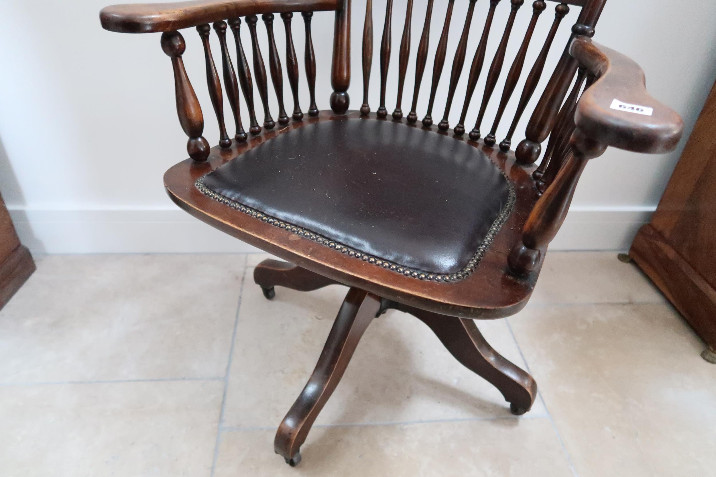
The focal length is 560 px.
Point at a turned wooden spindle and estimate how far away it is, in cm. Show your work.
Pixel: (552, 207)
Endpoints: (515, 274), (589, 138)
Size in the image = sqrt((589 - 515)^2 + (274 - 138)^2) = 155 px
Physical size ≈ 16.2 cm
Depth = focal length * physical size / size in the image = 560 * 16.2 / 155 = 58.5 cm
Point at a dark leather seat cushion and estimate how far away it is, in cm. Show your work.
Pixel: (375, 189)
Endpoints: (208, 174), (508, 213)
Size in the image = sqrt((508 - 208)^2 + (213 - 174)^2) = 303 px
Physical size ≈ 39.0 cm
Depth = focal length * physical size / size in the image = 560 * 39.0 / 303 = 72.1 cm
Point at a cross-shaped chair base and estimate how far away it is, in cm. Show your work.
Pixel: (350, 338)
Endpoints: (264, 295), (533, 379)
Size in the image = sqrt((533 - 264)^2 + (379 - 295)^2) = 282 px
Physical size ≈ 44.3 cm
Depth = focal length * physical size / size in the image = 560 * 44.3 / 282 = 88.0 cm
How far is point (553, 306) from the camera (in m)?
1.171
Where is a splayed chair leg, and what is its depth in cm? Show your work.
Pixel: (326, 372)
Endpoints: (283, 457), (367, 292)
Size in the image = sqrt((367 - 283)^2 + (457 - 292)^2) = 185 px
Physical size ≈ 28.4 cm
Depth = focal length * physical size / size in the image = 560 * 28.4 / 185 = 86.0 cm
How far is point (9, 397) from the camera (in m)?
0.927
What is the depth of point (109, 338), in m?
1.040
